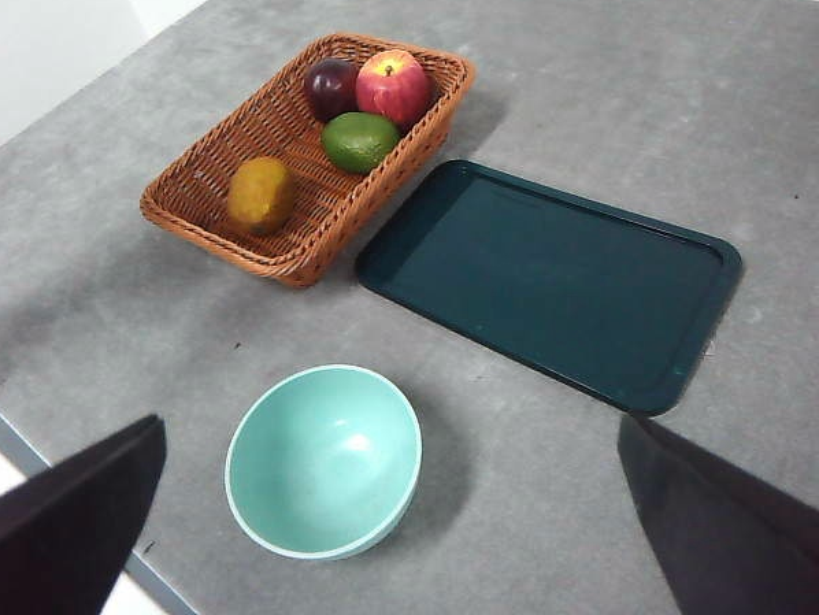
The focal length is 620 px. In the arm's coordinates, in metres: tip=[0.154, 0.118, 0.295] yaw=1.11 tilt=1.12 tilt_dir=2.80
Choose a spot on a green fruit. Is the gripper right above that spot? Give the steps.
Green fruit: pixel (360, 141)
Going straight down, the gripper lands: below the image
Gap right in the image ≈ -0.073 m
Gap up in the image ≈ 0.394 m
Image right, in the arm's axes = (cos(yaw), sin(yaw)) = (cos(1.11), sin(1.11)) = (0.445, 0.896)
Image up, in the arm's axes = (-sin(yaw), cos(yaw)) = (-0.896, 0.445)
Move = gap right * image right + gap up * image up = -0.073 * (0.445, 0.896) + 0.394 * (-0.896, 0.445) = (-0.386, 0.110) m
New position = tip + move = (0.154, 0.118) + (-0.386, 0.110) = (-0.232, 0.228) m
Distance to move = sqrt((-0.386)^2 + 0.110^2) = 0.401 m
Lined up (within 0.02 m)? 0.401 >= 0.02, so no
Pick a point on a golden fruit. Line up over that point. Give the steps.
Golden fruit: pixel (260, 193)
Going straight down, the gripper lands: below the image
Gap right in the image ≈ -0.160 m
Gap up in the image ≈ 0.348 m
Image right, in the arm's axes = (cos(yaw), sin(yaw)) = (cos(1.11), sin(1.11)) = (0.445, 0.896)
Image up, in the arm's axes = (-sin(yaw), cos(yaw)) = (-0.896, 0.445)
Move = gap right * image right + gap up * image up = -0.160 * (0.445, 0.896) + 0.348 * (-0.896, 0.445) = (-0.383, 0.011) m
New position = tip + move = (0.154, 0.118) + (-0.383, 0.011) = (-0.229, 0.129) m
Distance to move = sqrt((-0.383)^2 + 0.011^2) = 0.383 m
Lined up before moving (within 0.02 m)? 0.383 >= 0.02, so no
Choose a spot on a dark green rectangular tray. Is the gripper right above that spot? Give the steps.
Dark green rectangular tray: pixel (552, 280)
Going straight down, the gripper lands: below the image
Gap right in the image ≈ 0.068 m
Gap up in the image ≈ 0.261 m
Image right, in the arm's axes = (cos(yaw), sin(yaw)) = (cos(1.11), sin(1.11)) = (0.445, 0.896)
Image up, in the arm's axes = (-sin(yaw), cos(yaw)) = (-0.896, 0.445)
Move = gap right * image right + gap up * image up = 0.068 * (0.445, 0.896) + 0.261 * (-0.896, 0.445) = (-0.204, 0.177) m
New position = tip + move = (0.154, 0.118) + (-0.204, 0.177) = (-0.050, 0.295) m
Distance to move = sqrt((-0.204)^2 + 0.177^2) = 0.270 m
Lined up (within 0.02 m)? 0.270 >= 0.02, so no
